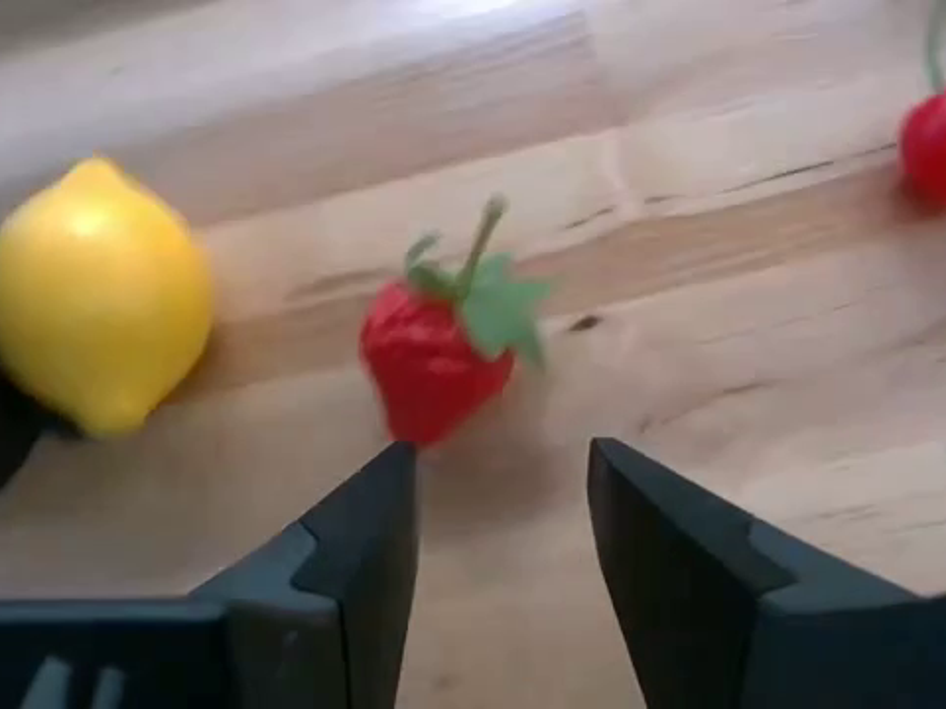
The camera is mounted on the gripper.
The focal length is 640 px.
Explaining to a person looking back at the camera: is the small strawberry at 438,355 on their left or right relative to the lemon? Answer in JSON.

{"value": "left"}

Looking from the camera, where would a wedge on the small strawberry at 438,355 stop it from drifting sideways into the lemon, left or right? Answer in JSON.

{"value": "left"}

